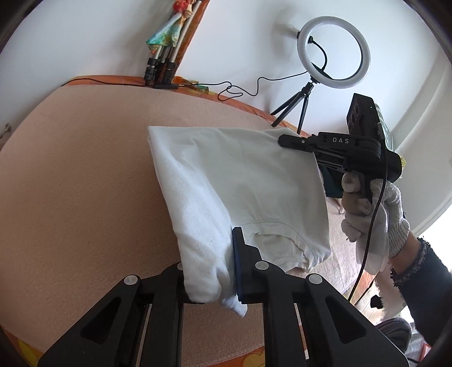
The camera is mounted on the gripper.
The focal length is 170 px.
the spot at <344, 152> distance from lens: 160 mm.
the spot at <114, 243> depth estimate: 133 mm.
further back: the spot at <137, 165> or the spot at <191, 301>: The spot at <137, 165>.
the spot at <324, 239> depth (from camera): 195 mm.
the spot at <189, 78> to the spot at <137, 165> straight line: 387 mm.
the spot at <180, 48> range from camera: 324 mm.
